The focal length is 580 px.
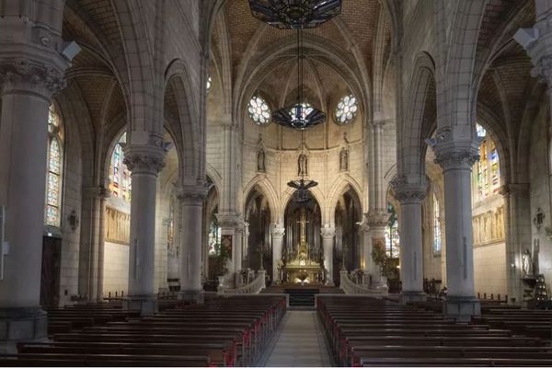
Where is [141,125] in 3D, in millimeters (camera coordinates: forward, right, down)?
(17891, -4138, -1793)

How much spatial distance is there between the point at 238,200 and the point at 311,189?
7.20m

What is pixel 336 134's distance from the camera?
4700cm

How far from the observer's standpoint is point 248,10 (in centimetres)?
3769

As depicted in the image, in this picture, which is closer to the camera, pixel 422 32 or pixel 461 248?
pixel 461 248

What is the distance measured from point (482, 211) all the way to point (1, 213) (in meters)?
30.5

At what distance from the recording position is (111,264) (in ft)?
99.9

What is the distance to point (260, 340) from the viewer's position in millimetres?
14422

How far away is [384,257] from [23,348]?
31600 mm

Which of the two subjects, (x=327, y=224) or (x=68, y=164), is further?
(x=327, y=224)

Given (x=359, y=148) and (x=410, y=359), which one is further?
(x=359, y=148)

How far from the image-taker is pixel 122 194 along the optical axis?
3247 centimetres

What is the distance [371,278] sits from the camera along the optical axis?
3834 centimetres

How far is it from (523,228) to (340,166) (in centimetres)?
1952

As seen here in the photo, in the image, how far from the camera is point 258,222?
54.2 meters

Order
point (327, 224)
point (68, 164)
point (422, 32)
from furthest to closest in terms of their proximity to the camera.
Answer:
point (327, 224)
point (68, 164)
point (422, 32)

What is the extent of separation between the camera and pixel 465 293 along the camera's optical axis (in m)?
16.7

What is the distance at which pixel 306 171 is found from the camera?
46.6 m

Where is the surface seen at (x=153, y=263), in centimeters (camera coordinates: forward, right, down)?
(1805, -380, 246)

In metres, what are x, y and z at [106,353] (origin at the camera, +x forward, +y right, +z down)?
(7.30, -2.13, 2.13)

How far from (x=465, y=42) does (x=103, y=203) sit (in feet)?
60.1

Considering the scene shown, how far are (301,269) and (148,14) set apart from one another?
30.7m

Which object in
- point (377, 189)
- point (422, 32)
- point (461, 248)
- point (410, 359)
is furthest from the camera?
point (377, 189)
